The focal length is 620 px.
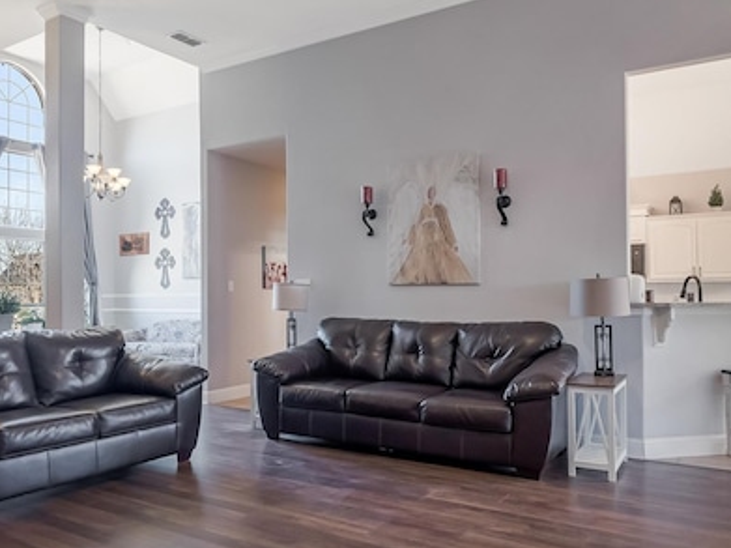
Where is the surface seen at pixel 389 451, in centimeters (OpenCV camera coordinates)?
(17, 132, 462)

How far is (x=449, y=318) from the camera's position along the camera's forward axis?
5.30 meters

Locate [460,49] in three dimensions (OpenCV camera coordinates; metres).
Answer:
(0.78, -1.86, 5.25)

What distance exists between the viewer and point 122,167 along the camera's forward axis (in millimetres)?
9635

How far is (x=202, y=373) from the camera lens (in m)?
4.37

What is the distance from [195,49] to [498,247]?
3.72 metres

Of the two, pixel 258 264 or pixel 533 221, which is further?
pixel 258 264

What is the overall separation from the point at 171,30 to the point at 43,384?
3.55 m

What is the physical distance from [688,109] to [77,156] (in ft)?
23.0

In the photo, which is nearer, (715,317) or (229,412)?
(715,317)

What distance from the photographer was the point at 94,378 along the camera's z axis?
427cm

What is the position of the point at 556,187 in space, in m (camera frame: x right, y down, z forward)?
(1.43, -0.65, 4.82)

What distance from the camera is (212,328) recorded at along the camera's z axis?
6640mm

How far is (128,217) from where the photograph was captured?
9.50 metres

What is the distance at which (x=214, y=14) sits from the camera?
549 centimetres

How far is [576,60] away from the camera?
4.76 metres

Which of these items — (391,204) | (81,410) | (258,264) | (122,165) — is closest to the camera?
(81,410)

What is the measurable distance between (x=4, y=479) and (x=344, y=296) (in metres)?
3.27

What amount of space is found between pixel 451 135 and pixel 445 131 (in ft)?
0.21

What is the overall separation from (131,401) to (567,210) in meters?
3.40

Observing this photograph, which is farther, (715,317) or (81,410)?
(715,317)

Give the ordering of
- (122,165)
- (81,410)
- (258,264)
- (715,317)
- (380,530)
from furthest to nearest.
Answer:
(122,165), (258,264), (715,317), (81,410), (380,530)

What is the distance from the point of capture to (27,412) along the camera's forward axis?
3.59 m
